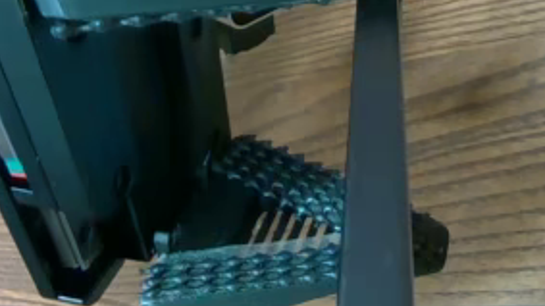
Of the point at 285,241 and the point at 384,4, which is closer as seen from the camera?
the point at 384,4

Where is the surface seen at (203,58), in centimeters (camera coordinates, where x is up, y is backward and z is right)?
(2.7, -18.2, -1.8)

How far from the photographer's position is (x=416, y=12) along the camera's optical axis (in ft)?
0.94

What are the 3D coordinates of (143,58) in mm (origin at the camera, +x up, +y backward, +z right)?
(23, -159, -30)

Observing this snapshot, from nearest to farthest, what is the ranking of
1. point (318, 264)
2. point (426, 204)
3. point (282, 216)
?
1. point (318, 264)
2. point (282, 216)
3. point (426, 204)

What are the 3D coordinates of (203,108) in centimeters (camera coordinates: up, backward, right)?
(1.3, -18.7, -1.9)

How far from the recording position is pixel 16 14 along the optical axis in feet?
0.37

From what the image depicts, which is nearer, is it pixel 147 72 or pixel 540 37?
pixel 147 72

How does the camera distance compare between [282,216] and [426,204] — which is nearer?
[282,216]

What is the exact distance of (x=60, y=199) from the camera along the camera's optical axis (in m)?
0.15

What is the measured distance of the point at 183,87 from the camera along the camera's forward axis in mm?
174

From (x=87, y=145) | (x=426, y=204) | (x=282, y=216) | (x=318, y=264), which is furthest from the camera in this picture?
(x=426, y=204)

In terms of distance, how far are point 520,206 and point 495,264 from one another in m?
0.03

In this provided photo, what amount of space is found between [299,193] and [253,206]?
14 millimetres

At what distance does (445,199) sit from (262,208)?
0.10 meters

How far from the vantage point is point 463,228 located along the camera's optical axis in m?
0.25

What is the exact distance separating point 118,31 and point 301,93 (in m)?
0.19

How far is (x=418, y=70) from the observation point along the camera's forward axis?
0.28 m

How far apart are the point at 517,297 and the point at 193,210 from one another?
0.13 metres

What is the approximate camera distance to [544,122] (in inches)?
9.11

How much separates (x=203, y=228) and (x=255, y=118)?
0.17 meters

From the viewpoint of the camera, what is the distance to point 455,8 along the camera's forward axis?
0.27 m

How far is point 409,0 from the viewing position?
29.3 cm
